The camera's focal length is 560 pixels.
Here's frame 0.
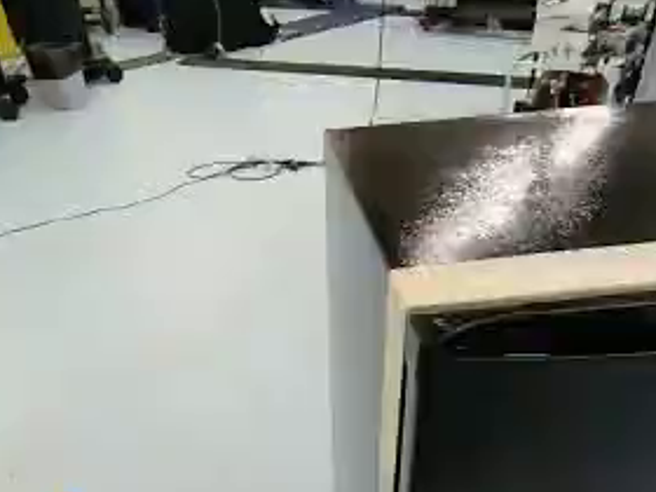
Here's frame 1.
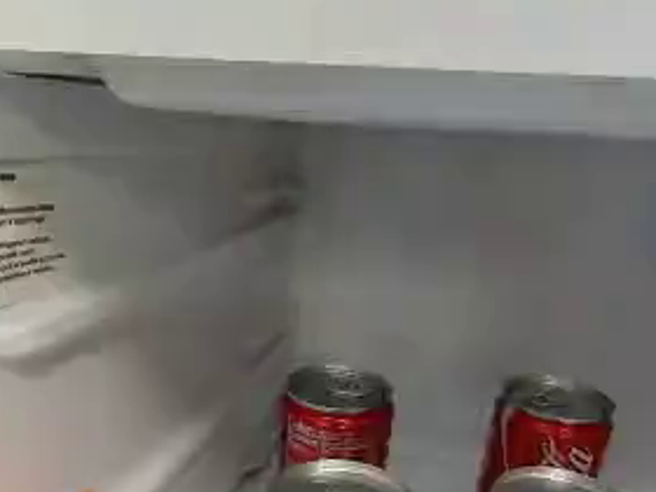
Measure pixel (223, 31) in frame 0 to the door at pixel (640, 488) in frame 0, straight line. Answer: approx. 5.43 m
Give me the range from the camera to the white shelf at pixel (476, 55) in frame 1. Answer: approx. 0.10 m
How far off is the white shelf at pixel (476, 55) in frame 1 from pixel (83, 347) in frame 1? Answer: approx. 0.15 m
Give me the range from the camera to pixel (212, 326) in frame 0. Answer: approx. 1.72 m
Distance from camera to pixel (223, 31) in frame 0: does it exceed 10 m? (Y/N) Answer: N
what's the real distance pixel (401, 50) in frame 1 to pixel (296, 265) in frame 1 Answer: approx. 0.30 m
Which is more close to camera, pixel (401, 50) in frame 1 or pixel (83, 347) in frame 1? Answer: pixel (401, 50) in frame 1
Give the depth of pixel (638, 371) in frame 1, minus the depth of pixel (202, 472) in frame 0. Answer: -0.82 m
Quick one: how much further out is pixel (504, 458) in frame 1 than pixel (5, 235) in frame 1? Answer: approx. 0.12 m
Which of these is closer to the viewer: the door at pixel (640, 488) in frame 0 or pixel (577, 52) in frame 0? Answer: the door at pixel (640, 488) in frame 0
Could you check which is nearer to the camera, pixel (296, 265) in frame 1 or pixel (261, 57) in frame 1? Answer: pixel (261, 57) in frame 1
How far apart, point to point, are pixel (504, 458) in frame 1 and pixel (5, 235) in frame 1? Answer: approx. 0.24 m
